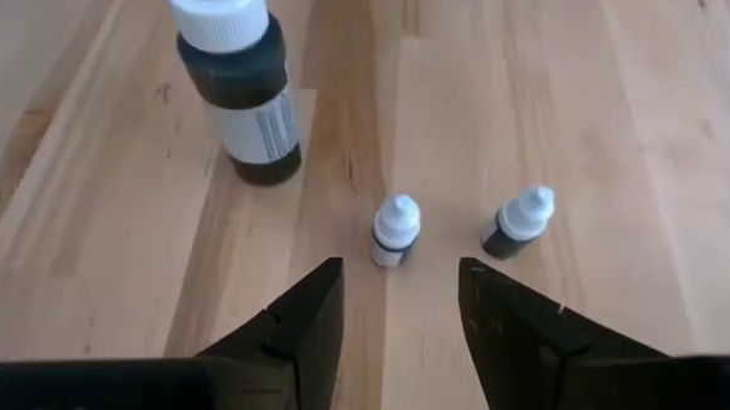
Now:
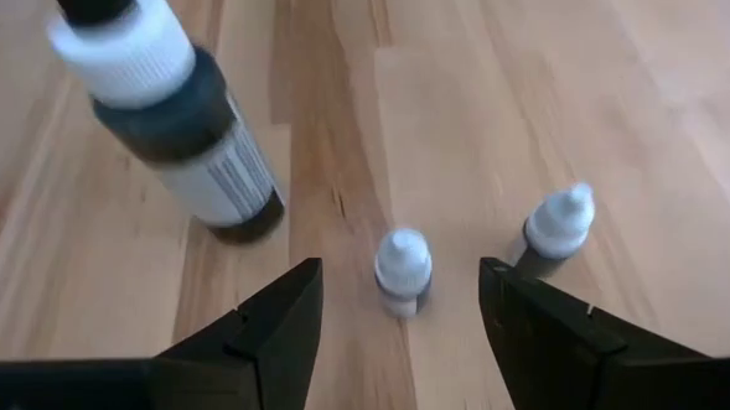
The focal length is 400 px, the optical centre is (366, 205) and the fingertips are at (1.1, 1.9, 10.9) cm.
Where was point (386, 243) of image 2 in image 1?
[388, 203]
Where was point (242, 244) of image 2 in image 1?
[260, 185]
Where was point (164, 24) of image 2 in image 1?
out of view
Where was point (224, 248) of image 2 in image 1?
[244, 185]
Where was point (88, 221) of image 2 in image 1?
[126, 139]
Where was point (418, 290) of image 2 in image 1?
[404, 245]
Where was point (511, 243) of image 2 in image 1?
[485, 223]
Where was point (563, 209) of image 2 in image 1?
[531, 203]
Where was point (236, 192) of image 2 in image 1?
[271, 141]
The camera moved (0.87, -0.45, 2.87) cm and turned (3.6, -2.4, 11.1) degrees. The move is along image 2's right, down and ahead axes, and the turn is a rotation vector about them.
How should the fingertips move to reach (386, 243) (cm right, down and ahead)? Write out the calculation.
Match in image 1: (388, 203)
Lens distortion: small
With the camera's turn undone = (388, 203) rotated by (-3.6, 2.4, -11.1) degrees = (406, 222)
Shift in y = 222 - 243 = -21 px
Pixels from centre = 222 - 205 = 17 px
Depth = (focal length * move down - pixels from centre * move ahead) / shift = (400 * (-0.45) - 17 * 2.87) / (-21) = (-180 - 48.79) / (-21) = -228.79 / (-21) = 10.9 cm
Right of the camera = (x - centre x) * depth / focal length = (386 - 366) * 10.9 / 400 = 0.5 cm
Down from the camera = (y - centre y) * depth / focal length = (243 - 205) * 10.9 / 400 = 1.0 cm
Offset = (right, down, depth) - fingertips = (0.5, 1.0, 10.9) - (1.1, 1.9, 10.9) = (-0.6, -0.9, 0.0) cm
Between the fingers? yes
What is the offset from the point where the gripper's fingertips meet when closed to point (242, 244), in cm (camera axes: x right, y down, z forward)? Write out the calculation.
Match in image 1: (260, 185)
Lens distortion: small
With the camera's turn undone = (260, 185) rotated by (-3.6, 2.4, -11.1) degrees = (278, 229)
Shift in x = 278 - 242 = 36 px
Pixels from centre = 278 - 366 = -88 px
Depth = (focal length * move right - pixels from centre * move ahead) / shift = (400 * 0.87 - (-88) * 2.87) / 36 = (348 - (-252.56)) / 36 = 600.56 / 36 = 16.7 cm
Right of the camera = (x - centre x) * depth / focal length = (242 - 366) * 16.7 / 400 = -5.2 cm
Down from the camera = (y - centre y) * depth / focal length = (244 - 205) * 16.7 / 400 = 1.6 cm
Offset = (right, down, depth) - fingertips = (-5.2, 1.6, 16.7) - (1.1, 1.9, 10.9) = (-6.3, -0.3, 5.8) cm
Between the fingers? no
